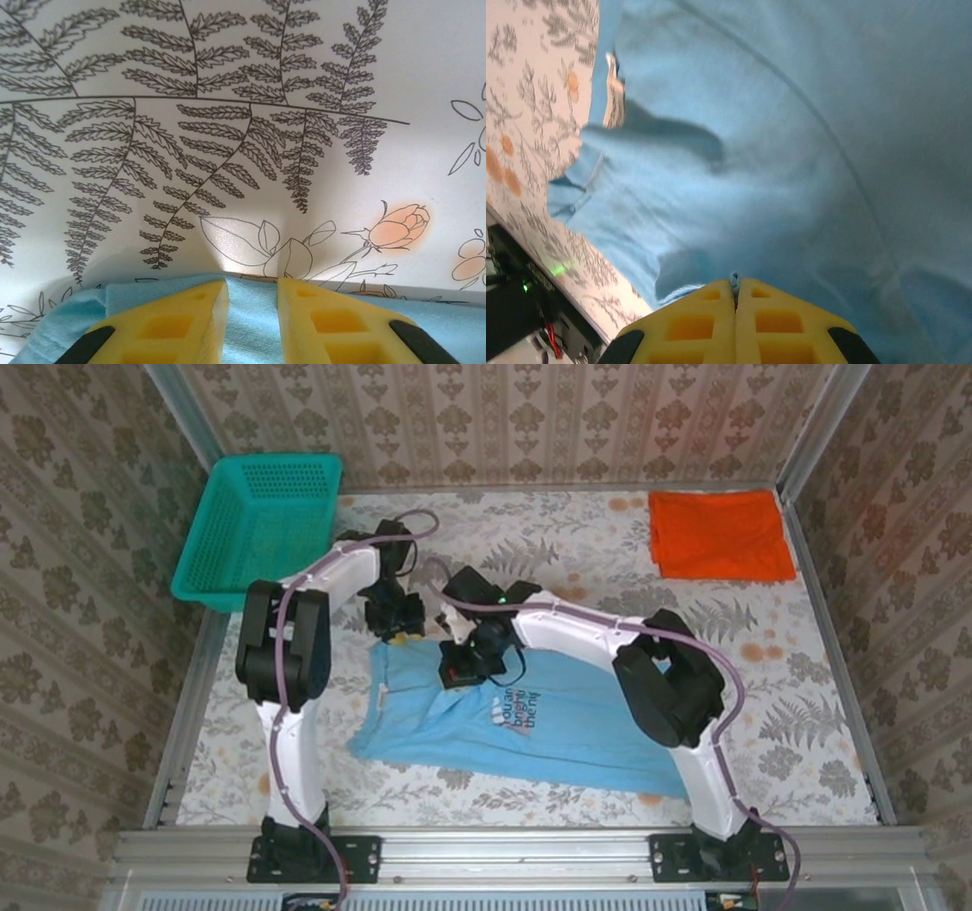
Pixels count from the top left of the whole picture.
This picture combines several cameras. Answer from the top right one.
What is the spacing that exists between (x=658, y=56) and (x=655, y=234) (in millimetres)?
93

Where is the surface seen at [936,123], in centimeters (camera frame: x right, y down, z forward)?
(6.2, -1.8, 8.8)

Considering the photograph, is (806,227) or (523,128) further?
(523,128)

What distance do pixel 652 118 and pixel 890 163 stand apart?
0.102 metres

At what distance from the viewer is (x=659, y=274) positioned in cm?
16.9

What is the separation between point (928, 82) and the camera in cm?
8.8

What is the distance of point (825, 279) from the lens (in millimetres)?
117

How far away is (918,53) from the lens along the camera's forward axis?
0.087 metres

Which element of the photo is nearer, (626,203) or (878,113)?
(878,113)

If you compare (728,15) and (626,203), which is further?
(626,203)

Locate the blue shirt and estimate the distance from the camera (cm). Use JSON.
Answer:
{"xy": [790, 114], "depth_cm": 10.8}

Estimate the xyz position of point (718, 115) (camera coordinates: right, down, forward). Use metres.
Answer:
(-0.005, -0.027, 0.121)

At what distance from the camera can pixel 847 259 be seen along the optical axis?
110 mm

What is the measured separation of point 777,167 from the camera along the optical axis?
4.53 inches

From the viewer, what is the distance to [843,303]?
0.116 meters

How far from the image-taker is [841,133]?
0.330 ft

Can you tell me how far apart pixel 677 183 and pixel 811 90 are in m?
0.074

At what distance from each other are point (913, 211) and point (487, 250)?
440 millimetres
